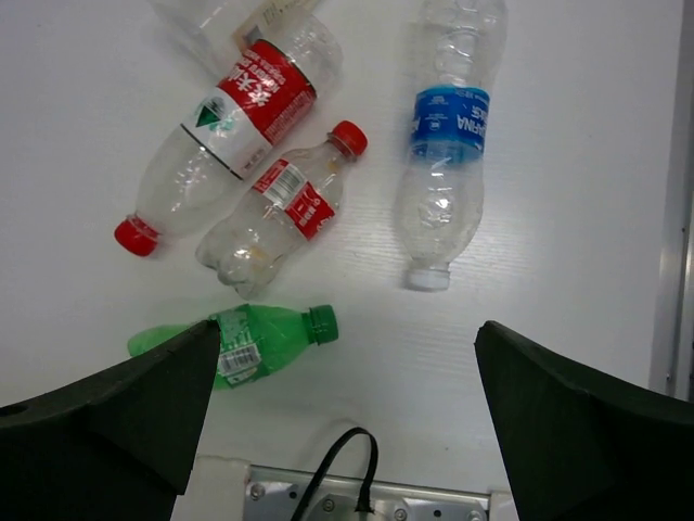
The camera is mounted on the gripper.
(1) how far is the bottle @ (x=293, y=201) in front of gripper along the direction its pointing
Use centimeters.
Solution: Approximately 15.5 centimeters.
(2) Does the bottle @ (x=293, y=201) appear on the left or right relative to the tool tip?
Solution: Confirmed: left.
